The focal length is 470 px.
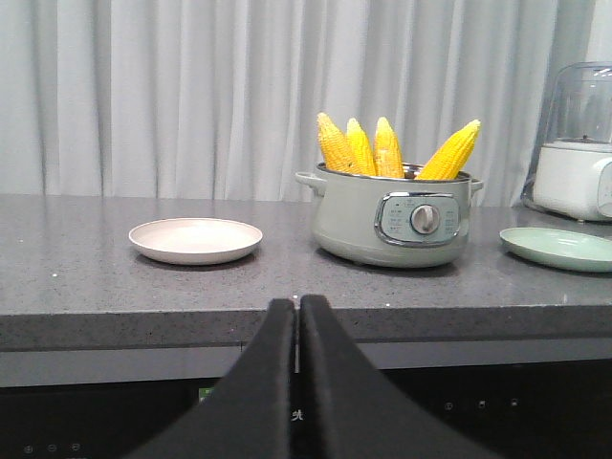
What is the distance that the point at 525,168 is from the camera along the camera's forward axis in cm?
123.3

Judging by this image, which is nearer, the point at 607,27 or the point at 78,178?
the point at 78,178

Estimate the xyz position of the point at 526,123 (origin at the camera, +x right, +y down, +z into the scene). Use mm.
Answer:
(593, -219, 1220)

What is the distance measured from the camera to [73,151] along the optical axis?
106.0 cm

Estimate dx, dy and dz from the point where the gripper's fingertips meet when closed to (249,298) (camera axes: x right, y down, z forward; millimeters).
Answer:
(-53, 75, 434)

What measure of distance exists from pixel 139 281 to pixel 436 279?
0.392 meters

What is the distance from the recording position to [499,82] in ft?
3.852

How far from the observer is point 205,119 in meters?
1.091

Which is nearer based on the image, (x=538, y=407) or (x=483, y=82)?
(x=538, y=407)

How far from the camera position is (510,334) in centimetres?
58.9

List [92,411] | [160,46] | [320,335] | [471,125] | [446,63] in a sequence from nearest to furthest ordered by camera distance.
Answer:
1. [320,335]
2. [92,411]
3. [471,125]
4. [160,46]
5. [446,63]

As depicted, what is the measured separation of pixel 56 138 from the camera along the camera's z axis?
106.2cm

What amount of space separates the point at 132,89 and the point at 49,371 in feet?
2.308

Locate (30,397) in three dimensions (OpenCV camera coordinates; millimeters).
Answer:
(-281, 200, 508)

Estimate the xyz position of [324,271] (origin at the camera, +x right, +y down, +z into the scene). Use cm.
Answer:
(4.2, 8.6, 66.0)

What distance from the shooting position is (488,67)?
118.2 cm

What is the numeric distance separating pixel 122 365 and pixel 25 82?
772 mm

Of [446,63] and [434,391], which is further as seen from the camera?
[446,63]

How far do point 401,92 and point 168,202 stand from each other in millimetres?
601

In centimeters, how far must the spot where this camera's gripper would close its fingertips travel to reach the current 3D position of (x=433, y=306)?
48.0

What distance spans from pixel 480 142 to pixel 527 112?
0.458ft

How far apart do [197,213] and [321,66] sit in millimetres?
459

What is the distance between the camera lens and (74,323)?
1.631 feet

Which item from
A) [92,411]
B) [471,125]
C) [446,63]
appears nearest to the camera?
[92,411]

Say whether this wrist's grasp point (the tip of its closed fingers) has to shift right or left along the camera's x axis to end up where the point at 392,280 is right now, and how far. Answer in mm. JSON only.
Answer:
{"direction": "right", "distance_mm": 132}

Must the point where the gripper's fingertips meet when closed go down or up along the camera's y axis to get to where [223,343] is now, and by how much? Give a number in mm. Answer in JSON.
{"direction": "down", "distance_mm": 121}

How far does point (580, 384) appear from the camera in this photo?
64.2 cm
